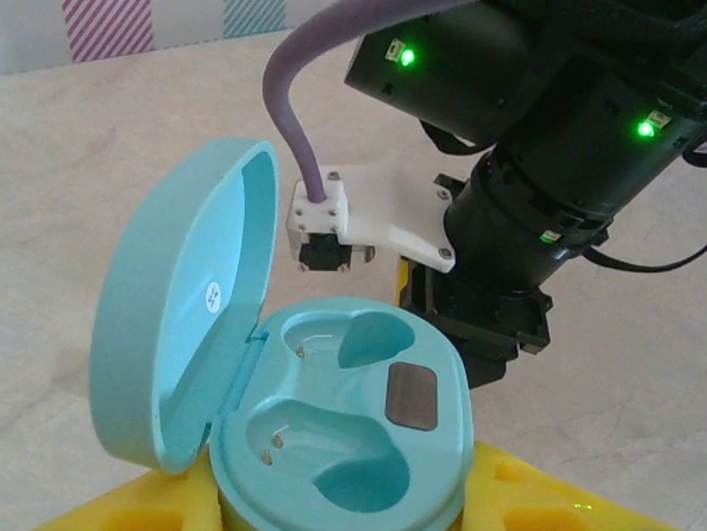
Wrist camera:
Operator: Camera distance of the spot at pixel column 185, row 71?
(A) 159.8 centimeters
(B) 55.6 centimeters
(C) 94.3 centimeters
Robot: (B) 55.6 centimeters
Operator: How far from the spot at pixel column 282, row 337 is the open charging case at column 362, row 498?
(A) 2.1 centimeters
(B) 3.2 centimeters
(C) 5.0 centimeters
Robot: (B) 3.2 centimeters
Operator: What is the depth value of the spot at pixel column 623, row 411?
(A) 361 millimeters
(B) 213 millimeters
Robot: (A) 361 millimeters
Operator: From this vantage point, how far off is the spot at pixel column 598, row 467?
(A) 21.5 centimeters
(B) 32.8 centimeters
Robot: (B) 32.8 centimeters
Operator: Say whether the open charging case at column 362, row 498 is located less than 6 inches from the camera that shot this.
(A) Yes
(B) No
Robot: (A) Yes
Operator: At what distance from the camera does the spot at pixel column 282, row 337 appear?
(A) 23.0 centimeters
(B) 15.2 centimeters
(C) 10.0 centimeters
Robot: (C) 10.0 centimeters
